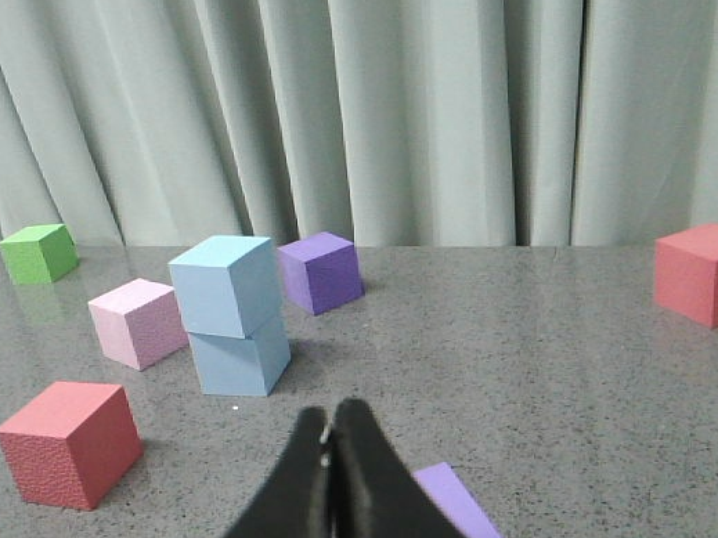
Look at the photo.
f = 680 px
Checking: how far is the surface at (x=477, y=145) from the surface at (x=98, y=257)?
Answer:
Around 0.545m.
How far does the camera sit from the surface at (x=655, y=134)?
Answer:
0.715m, roughly.
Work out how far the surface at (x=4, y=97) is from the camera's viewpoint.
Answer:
The surface at (x=4, y=97) sits about 0.939m away.
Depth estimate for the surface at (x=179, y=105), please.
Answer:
The surface at (x=179, y=105) sits about 0.850m away.
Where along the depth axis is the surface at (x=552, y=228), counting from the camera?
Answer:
About 0.763m.
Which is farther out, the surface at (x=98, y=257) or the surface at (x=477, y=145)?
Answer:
The surface at (x=98, y=257).
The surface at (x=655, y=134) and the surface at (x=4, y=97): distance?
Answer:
That's roughly 0.834m.
